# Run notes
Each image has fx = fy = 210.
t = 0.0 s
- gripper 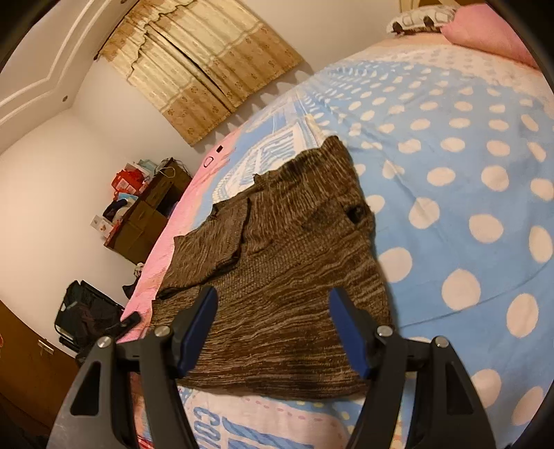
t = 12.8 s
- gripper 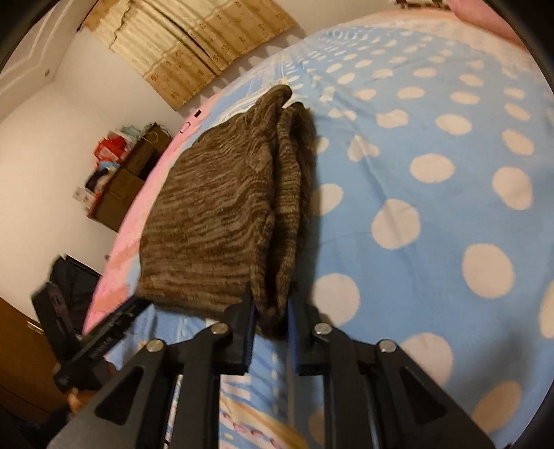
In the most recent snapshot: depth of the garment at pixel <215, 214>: 7 in
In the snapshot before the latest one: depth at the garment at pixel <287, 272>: 8 in
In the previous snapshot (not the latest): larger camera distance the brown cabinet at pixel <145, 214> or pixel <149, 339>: the brown cabinet at pixel <145, 214>
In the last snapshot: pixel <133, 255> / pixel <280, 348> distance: 15 in
